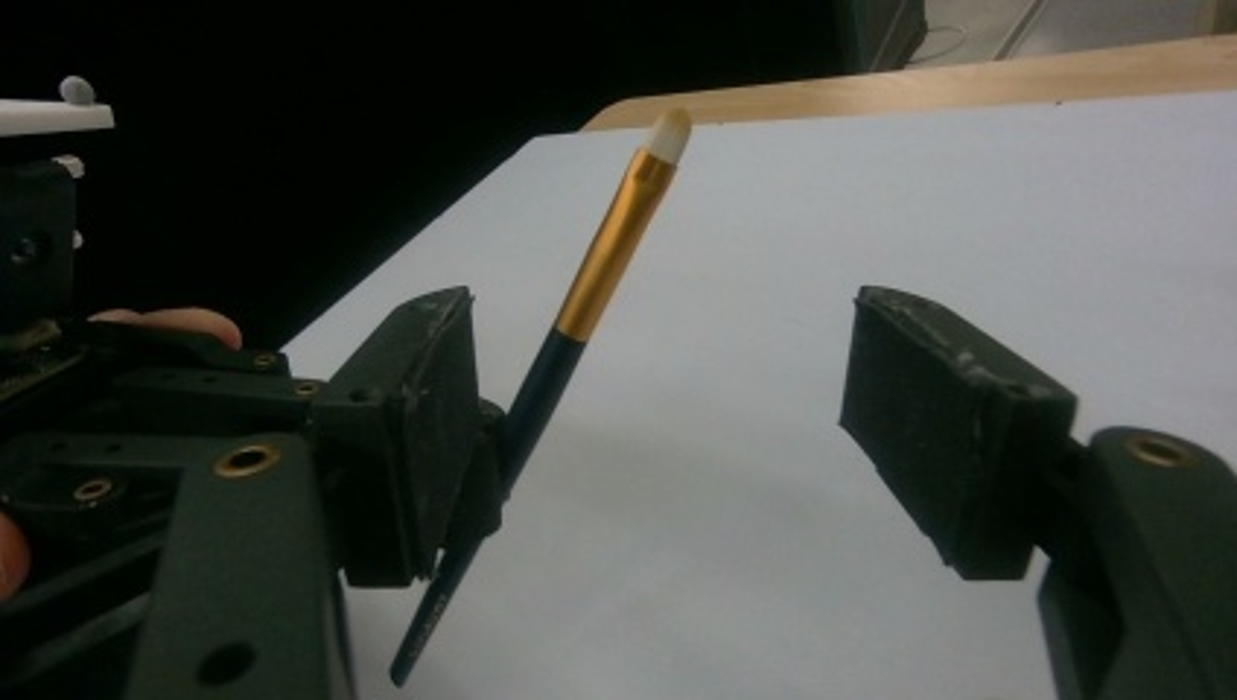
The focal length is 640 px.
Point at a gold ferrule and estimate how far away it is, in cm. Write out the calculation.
Pixel: (652, 173)
Edge pixels: (569, 333), (657, 158)
Apparent size = sqrt((657 - 569)^2 + (333 - 158)^2) = 196 px
Real size ≈ 3.5 cm
Depth = focal length * real size / apparent size = 640 * 3.5 / 196 = 11.4 cm
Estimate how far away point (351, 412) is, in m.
0.074
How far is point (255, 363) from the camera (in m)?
0.154
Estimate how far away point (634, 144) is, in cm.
47.9
